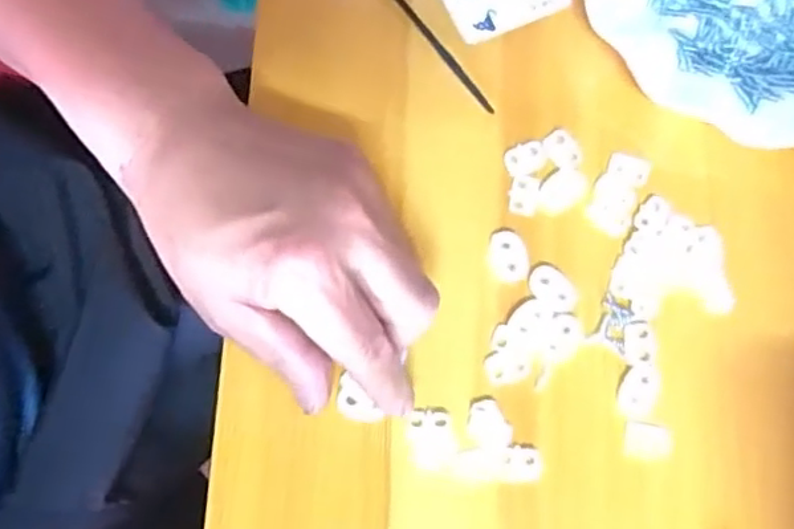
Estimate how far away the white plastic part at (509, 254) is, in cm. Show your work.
Endpoints: (508, 229), (508, 284)
Physical span ≈ 2.5 cm
Span in pixels = 284 - 229 = 55 px
Focal length ≈ 750 px
Depth = focal length * physical span / span in pixels = 750 * 2.5 / 55 = 34.1 cm
